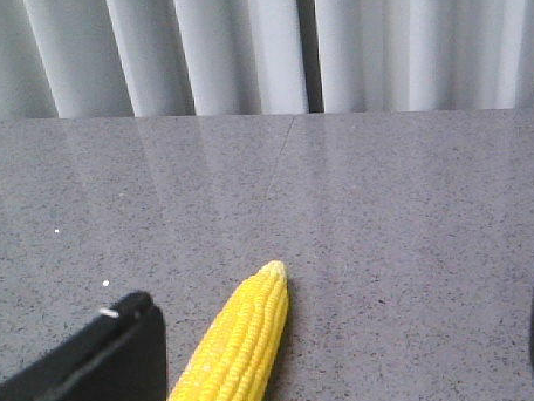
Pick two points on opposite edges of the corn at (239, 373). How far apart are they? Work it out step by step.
True size ≈ 4.8 cm
Endpoints: (192, 355), (266, 384)
Size in the image = sqrt((266 - 192)^2 + (384 - 355)^2) = 79 px
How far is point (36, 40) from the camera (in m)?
0.75
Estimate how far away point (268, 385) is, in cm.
38.7
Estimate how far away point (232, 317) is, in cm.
37.9
